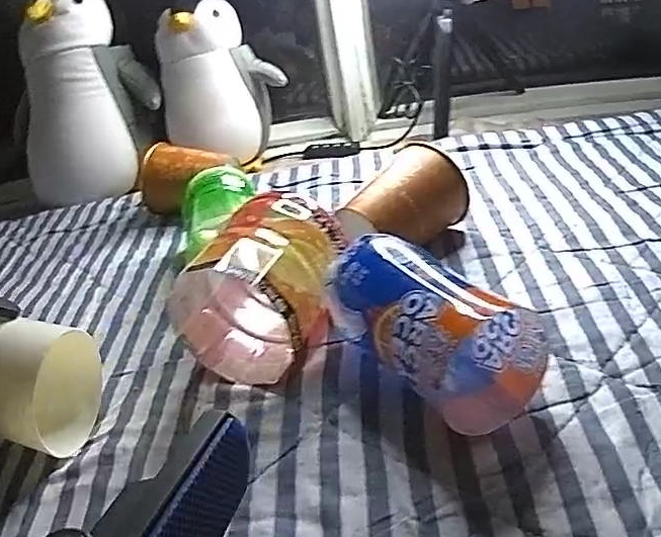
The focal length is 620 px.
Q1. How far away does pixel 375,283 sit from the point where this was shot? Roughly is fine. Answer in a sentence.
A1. The distance from the camera to pixel 375,283 is 13 in.

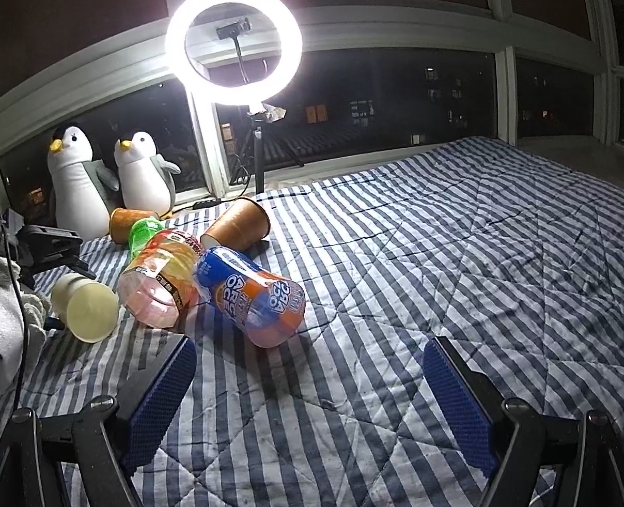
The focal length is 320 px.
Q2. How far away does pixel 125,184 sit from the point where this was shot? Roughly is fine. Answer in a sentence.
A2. The distance from the camera to pixel 125,184 is 25 in.

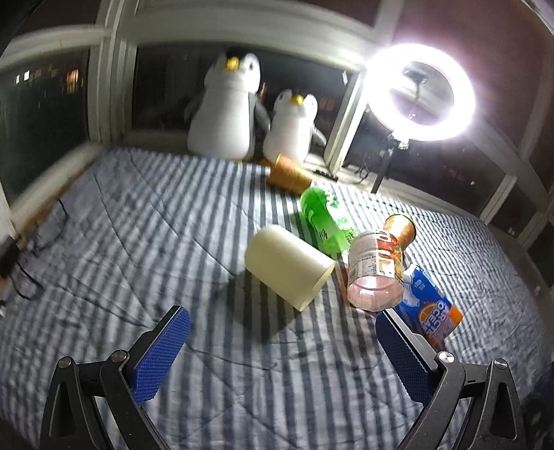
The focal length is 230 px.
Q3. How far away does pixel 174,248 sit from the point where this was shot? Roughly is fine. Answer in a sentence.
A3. The distance from the camera to pixel 174,248 is 12 in.

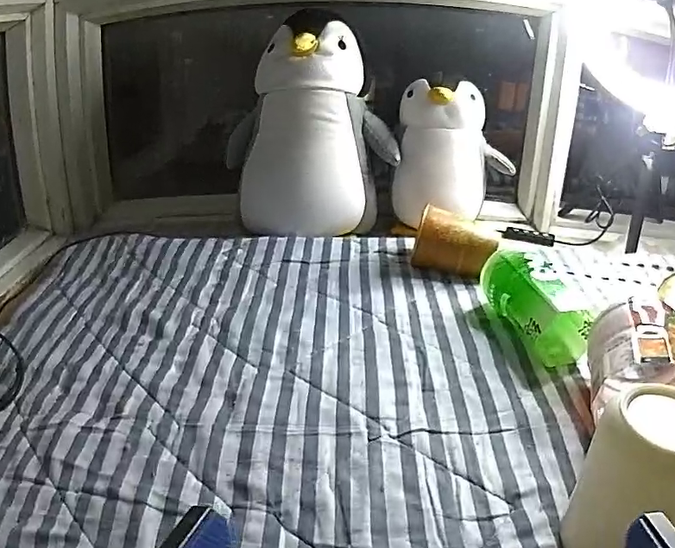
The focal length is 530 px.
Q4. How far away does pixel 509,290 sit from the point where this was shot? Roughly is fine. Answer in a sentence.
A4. The distance from the camera to pixel 509,290 is 18 in.

